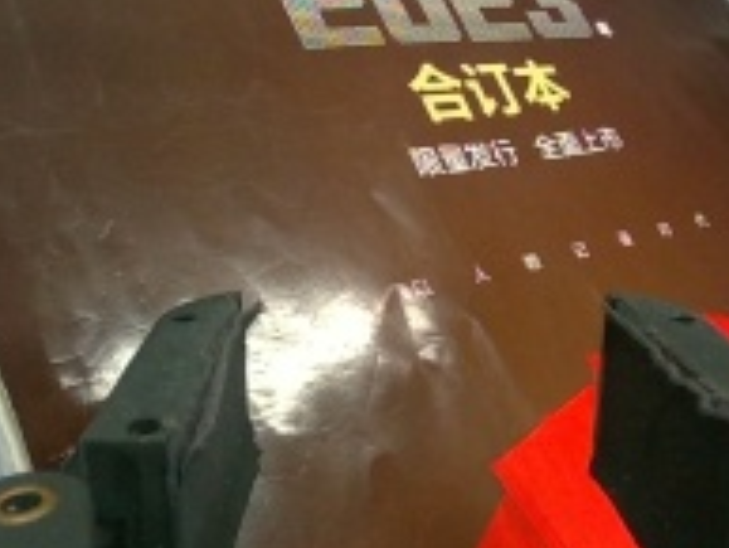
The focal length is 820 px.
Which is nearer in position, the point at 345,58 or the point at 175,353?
the point at 175,353

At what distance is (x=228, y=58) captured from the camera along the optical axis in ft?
0.463

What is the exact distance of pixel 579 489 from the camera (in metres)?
0.131

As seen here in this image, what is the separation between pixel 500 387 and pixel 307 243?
3.9cm

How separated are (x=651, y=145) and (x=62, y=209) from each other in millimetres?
126

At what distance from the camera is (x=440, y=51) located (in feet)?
0.543

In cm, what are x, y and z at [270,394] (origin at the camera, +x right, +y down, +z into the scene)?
(-1.3, 1.7, 11.5)

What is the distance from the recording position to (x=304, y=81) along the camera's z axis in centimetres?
14.6

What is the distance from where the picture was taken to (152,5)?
0.139 meters

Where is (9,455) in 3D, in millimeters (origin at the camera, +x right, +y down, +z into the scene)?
(-41, 21, 94)

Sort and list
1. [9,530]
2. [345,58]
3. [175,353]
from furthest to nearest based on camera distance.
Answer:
[345,58] > [175,353] > [9,530]

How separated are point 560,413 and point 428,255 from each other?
0.113ft

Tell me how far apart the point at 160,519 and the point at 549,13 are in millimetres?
157

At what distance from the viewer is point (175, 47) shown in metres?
0.137

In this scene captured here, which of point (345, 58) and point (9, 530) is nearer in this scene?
point (9, 530)

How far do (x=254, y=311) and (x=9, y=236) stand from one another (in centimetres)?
3.5

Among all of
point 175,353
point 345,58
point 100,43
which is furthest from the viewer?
point 345,58

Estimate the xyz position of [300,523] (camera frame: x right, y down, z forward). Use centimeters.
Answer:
(-0.9, 3.3, 10.8)

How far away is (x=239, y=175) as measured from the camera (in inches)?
5.15

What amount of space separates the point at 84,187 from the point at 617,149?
0.111 metres

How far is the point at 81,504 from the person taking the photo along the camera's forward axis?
0.204ft

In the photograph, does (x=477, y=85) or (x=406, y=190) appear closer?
(x=406, y=190)

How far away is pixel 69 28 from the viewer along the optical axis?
129 mm
